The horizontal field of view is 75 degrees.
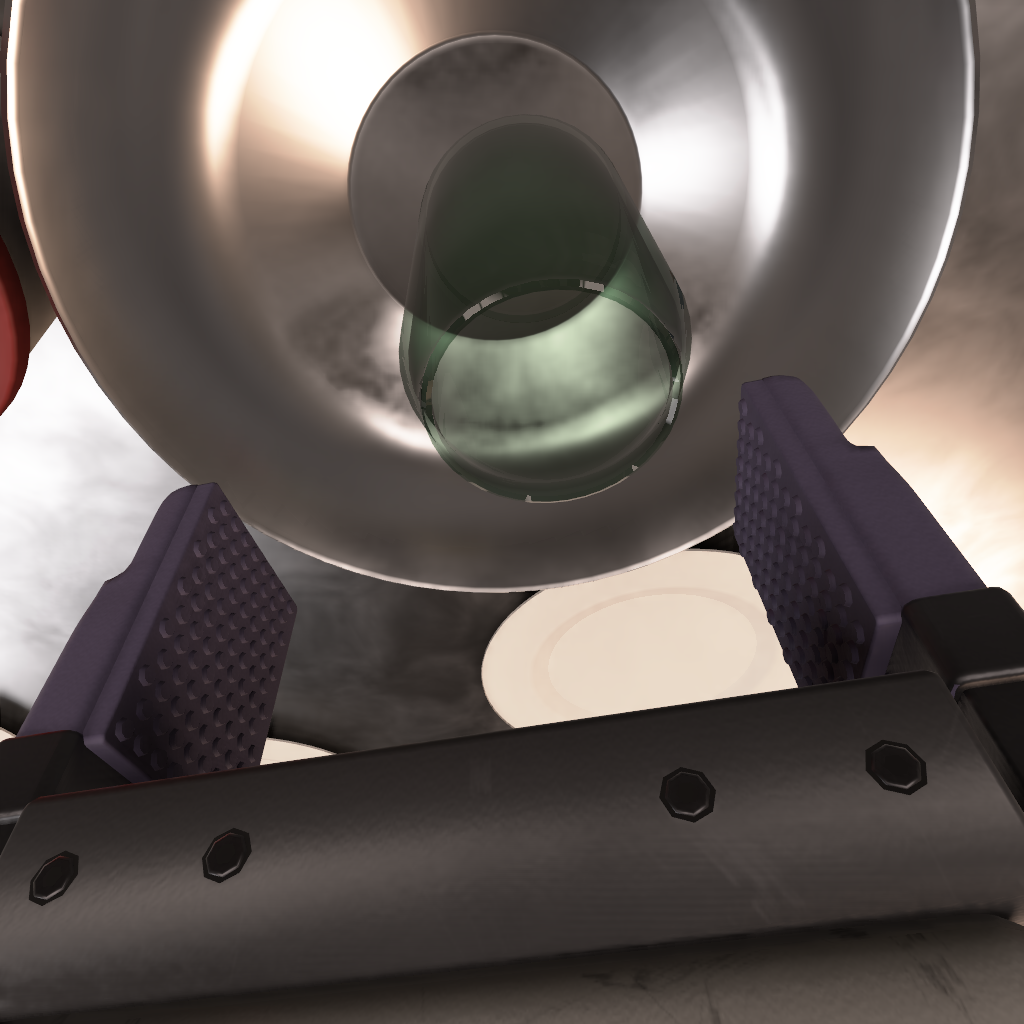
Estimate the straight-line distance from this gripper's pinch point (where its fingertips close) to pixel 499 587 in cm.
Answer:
15.5

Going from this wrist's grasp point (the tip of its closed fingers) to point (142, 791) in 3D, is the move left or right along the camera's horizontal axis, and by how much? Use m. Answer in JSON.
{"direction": "left", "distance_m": 0.034}

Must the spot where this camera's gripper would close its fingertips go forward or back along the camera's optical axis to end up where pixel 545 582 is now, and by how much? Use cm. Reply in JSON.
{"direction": "forward", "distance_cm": 15.1}

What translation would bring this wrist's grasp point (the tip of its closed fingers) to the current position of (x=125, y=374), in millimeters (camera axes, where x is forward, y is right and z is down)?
(83, -120, -44)

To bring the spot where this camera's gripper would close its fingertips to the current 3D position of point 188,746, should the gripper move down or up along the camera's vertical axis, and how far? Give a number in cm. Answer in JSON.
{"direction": "down", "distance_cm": 3.6}

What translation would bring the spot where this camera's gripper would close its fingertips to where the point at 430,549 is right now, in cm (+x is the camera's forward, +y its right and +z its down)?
(15.5, -3.1, 1.7)

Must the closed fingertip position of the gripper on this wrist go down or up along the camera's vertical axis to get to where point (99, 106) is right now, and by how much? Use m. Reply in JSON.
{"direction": "up", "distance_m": 0.109}

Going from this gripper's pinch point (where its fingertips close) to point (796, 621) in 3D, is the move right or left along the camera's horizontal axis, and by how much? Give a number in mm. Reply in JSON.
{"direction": "right", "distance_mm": 49}

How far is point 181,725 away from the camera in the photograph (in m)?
0.101

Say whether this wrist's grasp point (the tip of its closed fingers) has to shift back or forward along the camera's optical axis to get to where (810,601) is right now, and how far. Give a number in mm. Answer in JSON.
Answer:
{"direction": "back", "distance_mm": 34}

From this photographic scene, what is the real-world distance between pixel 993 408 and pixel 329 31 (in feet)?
1.137

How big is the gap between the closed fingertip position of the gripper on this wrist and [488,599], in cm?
30.0

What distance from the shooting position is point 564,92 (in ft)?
0.767

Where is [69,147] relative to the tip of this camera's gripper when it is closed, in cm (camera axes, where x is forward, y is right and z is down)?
(4.6, -11.3, -9.6)

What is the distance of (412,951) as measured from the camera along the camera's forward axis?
0.178 ft

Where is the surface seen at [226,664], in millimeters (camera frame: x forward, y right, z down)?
(115, -49, 26)

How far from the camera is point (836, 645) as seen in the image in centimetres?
8.9

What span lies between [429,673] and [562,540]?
22.8 centimetres

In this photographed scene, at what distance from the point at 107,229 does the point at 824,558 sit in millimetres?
216

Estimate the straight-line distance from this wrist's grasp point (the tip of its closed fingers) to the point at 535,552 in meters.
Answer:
0.160
